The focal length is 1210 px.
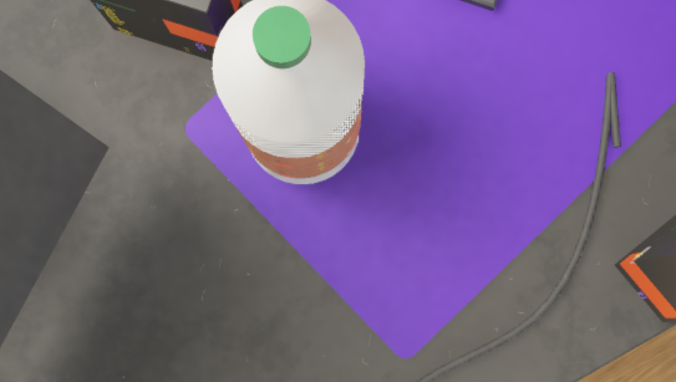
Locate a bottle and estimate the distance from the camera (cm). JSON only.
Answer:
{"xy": [293, 83], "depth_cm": 65.0}

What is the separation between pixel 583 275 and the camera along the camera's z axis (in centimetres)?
91.6

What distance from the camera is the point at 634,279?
35.13 inches

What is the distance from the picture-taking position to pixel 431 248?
0.917m

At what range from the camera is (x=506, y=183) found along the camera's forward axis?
92.2cm

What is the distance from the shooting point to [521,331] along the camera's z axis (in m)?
0.906

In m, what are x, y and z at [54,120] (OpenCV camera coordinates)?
(-0.161, -0.040, 0.681)

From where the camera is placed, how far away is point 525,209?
0.920 m

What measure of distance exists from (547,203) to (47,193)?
0.382 m

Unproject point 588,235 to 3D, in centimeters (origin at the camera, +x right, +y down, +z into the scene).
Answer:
(18.7, 3.3, 91.4)

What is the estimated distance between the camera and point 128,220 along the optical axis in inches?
36.33

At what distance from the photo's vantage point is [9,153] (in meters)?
0.636
